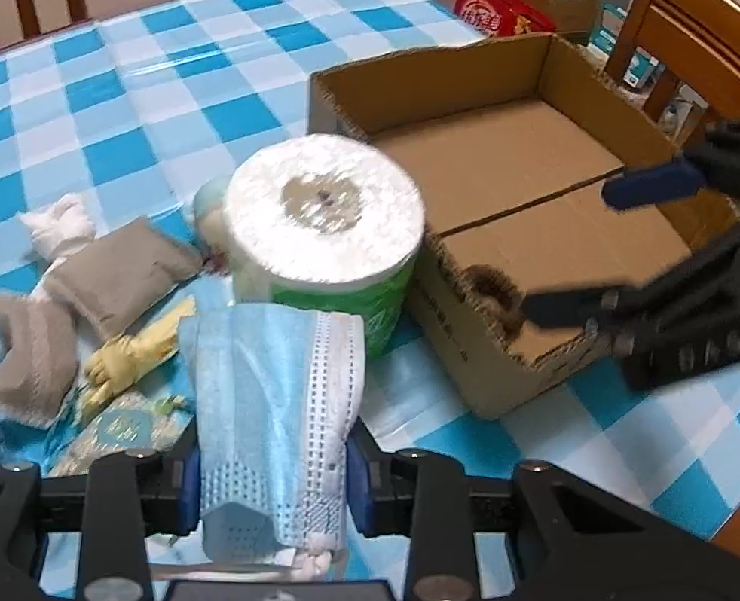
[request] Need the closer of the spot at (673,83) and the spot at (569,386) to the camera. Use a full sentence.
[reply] Measured from the camera, the closer of the spot at (673,83) and the spot at (569,386) is the spot at (569,386).
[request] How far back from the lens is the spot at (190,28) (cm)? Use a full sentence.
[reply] Seen from the camera, the spot at (190,28) lies at a depth of 52.6 cm.
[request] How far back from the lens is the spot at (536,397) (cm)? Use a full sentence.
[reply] The z-distance from the camera to the spot at (536,397) is 32.4 cm.
